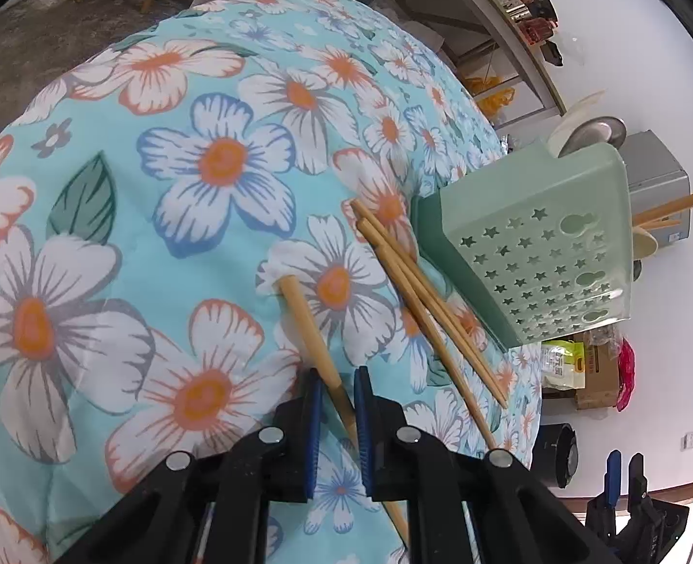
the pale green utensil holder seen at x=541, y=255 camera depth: 16.4 cm
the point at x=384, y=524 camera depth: 11.5 cm
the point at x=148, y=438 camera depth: 6.5 cm
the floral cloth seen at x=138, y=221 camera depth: 7.6 cm
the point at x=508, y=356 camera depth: 26.9 cm
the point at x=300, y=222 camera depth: 11.7 cm
